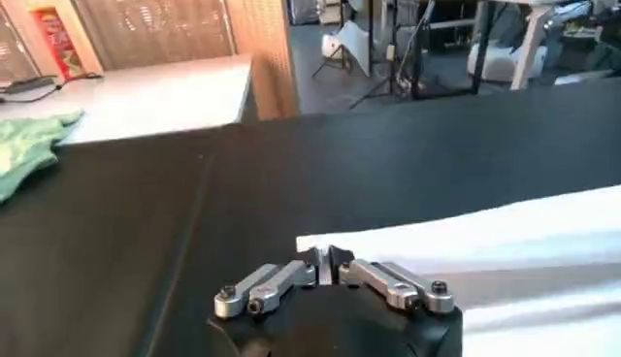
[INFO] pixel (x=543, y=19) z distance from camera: 157 centimeters.
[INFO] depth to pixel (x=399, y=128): 54 centimeters.
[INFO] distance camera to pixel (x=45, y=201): 47 centimeters.
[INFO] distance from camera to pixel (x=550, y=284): 27 centimeters.
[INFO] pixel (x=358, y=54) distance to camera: 324 centimeters.
